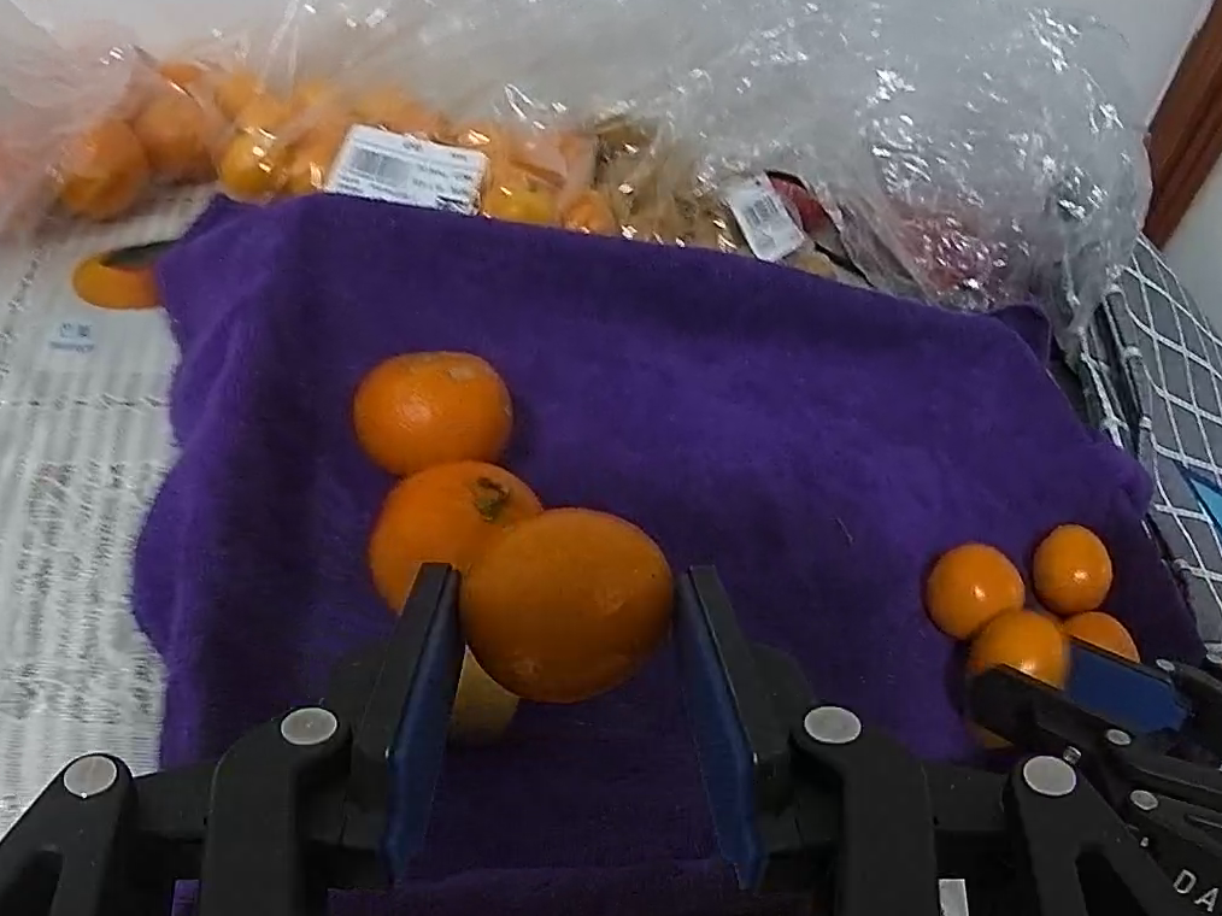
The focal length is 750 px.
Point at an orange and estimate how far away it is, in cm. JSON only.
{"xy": [563, 606], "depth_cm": 10.6}
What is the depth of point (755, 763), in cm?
7.1
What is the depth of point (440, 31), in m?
0.291
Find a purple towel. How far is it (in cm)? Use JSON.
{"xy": [797, 433], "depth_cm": 26.3}
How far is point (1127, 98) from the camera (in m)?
0.263
